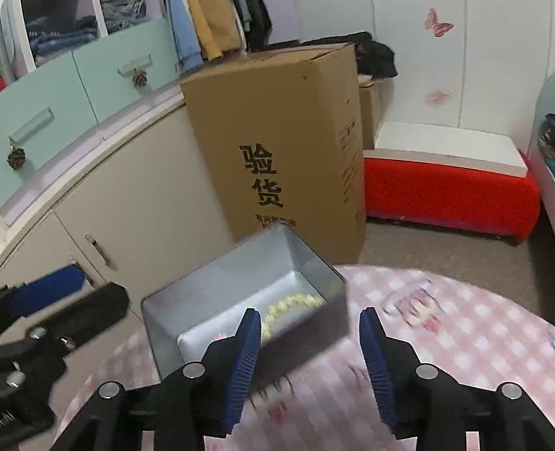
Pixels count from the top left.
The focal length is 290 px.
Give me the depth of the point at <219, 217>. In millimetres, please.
About 1081 millimetres.
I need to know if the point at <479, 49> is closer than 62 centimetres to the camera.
No.
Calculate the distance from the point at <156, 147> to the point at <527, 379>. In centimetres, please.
About 90.2 centimetres.
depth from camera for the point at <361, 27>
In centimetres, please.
About 102.7 centimetres.
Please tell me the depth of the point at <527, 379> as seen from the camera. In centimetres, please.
About 14.5 centimetres.
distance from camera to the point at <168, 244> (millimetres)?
About 873 millimetres.
